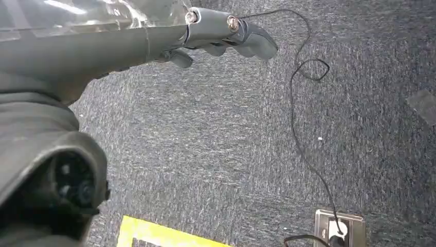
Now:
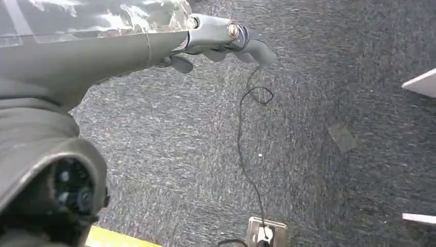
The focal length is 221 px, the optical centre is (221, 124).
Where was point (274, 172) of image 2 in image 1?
[339, 156]
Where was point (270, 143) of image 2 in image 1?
[330, 124]
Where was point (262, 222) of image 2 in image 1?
[333, 215]
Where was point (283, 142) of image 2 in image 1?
[347, 121]
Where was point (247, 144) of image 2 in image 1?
[302, 128]
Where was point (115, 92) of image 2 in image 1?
[159, 90]
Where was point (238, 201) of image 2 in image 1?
[300, 193]
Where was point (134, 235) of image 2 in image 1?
[191, 232]
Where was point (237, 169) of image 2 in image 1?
[294, 156]
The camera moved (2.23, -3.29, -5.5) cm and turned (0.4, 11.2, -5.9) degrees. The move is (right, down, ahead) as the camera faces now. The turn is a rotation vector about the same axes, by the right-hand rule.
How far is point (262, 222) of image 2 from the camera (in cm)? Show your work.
Same point in image 1: (333, 215)
Lens distortion: small
Corrected for the turn = (333, 215) rotated by (-0.4, -11.2, 5.9) degrees = (274, 219)
Parallax in x = 274 - 262 = 12 px
Pixels from centre = 274 - 221 = 53 px
Depth = (focal length * move right - pixels from centre * move ahead) / parallax = (221 * 2.23 - 53 * (-5.5)) / 12 = (492.83 - (-291.5)) / 12 = 784.33 / 12 = 65.4 cm
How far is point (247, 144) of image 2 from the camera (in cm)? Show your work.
Same point in image 1: (302, 128)
Lens distortion: small
Corrected for the turn = (302, 128) rotated by (-0.4, -11.2, 5.9) degrees = (255, 135)
Parallax in y = 135 - 144 = -9 px, too small to triangulate
Depth ≈ 72.5 cm
